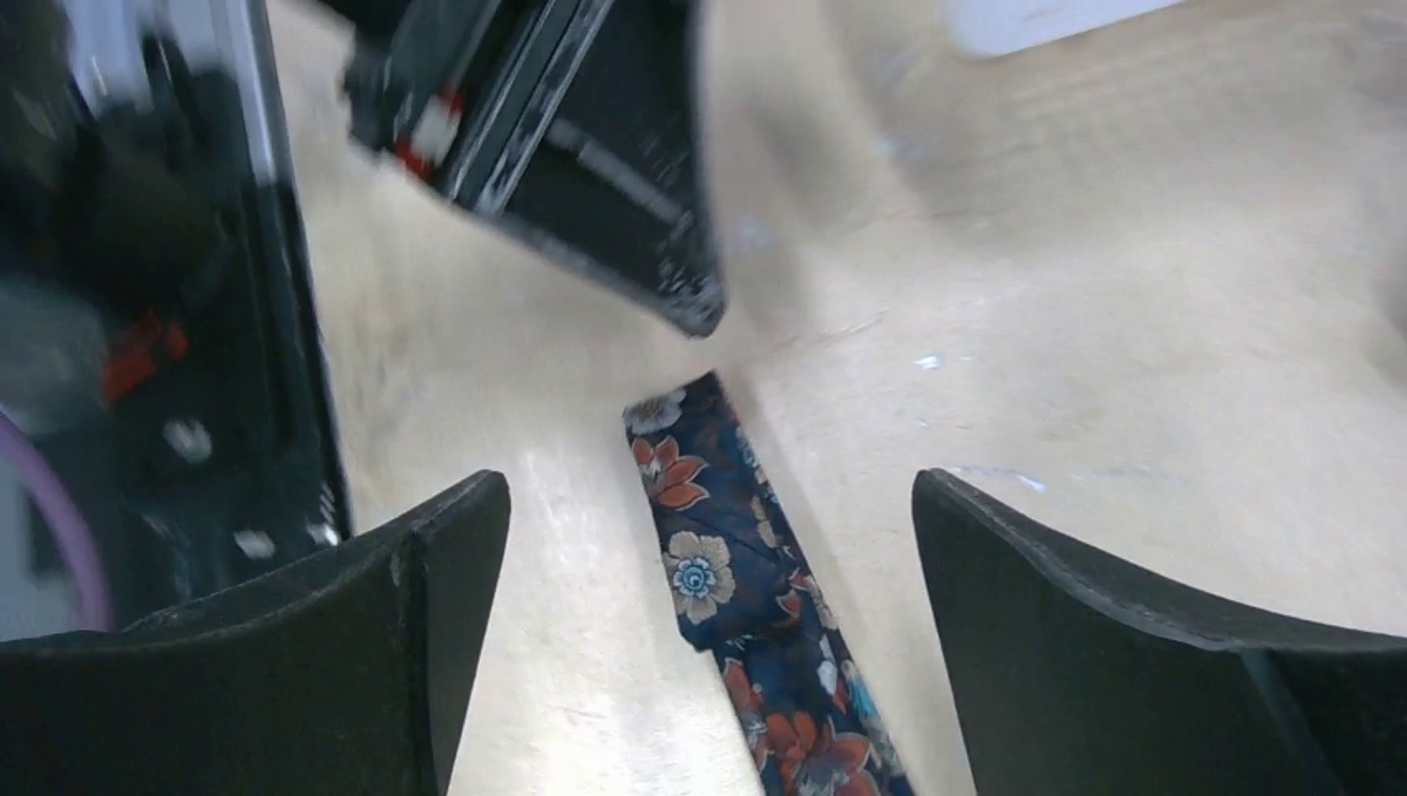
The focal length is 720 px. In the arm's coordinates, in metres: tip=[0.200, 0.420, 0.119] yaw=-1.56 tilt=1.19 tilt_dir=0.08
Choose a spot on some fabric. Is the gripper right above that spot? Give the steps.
Fabric: pixel (749, 604)
Going straight down, the gripper lands at: (757, 533)
Error right in the image ≈ -0.003 m
Error up in the image ≈ -0.022 m
Image right, in the arm's axes = (cos(yaw), sin(yaw)) = (cos(-1.56), sin(-1.56)) = (0.011, -1.000)
Image up, in the arm's axes = (-sin(yaw), cos(yaw)) = (1.000, 0.011)
Move = error right × image right + error up × image up = -0.003 × (0.011, -1.000) + (-0.022) × (1.000, 0.011) = (-0.022, 0.003) m
Target = tip + move = (0.200, 0.420) + (-0.022, 0.003) = (0.178, 0.423) m
Distance to move = √((-0.022)² + 0.003²) = 0.022 m
Lined up (within 0.02 m)? 0.022 ≥ 0.02, so no
